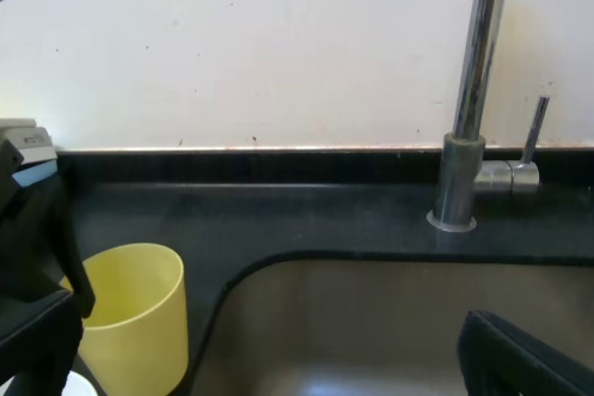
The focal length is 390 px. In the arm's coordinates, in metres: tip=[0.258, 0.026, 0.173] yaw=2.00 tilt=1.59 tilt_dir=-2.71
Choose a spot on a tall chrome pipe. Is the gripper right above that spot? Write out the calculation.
Tall chrome pipe: pixel (472, 97)
Where the gripper would land: below the picture
Error right in the picture ≈ 0.170 m
Error up in the picture ≈ 0.272 m
Picture right, in the arm's axes = (cos(yaw), sin(yaw)) = (cos(2.00), sin(2.00)) = (-0.416, 0.909)
Picture up, in the arm's axes = (-sin(yaw), cos(yaw)) = (-0.909, -0.416)
Move = error right × picture right + error up × picture up = 0.170 × (-0.416, 0.909) + 0.272 × (-0.909, -0.416) = (-0.318, 0.041) m
Target = tip + move = (0.258, 0.026) + (-0.318, 0.041) = (-0.060, 0.067) m
Length of the move = √((-0.318)² + 0.041²) = 0.321 m
Lined up (within 0.02 m)? 0.321 ≥ 0.02, so no
